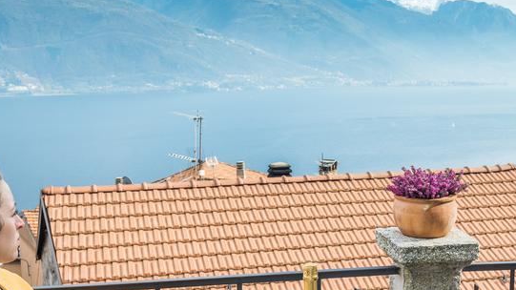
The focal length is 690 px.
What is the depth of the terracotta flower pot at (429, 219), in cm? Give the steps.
Opposite edges: (393, 217), (457, 217)
Actual size ≈ 27.2 cm
Apparent size = 457 − 393 = 64 px
Depth = focal length × actual size ÷ apparent size = 690 × 27.2 ÷ 64 = 293.2 cm
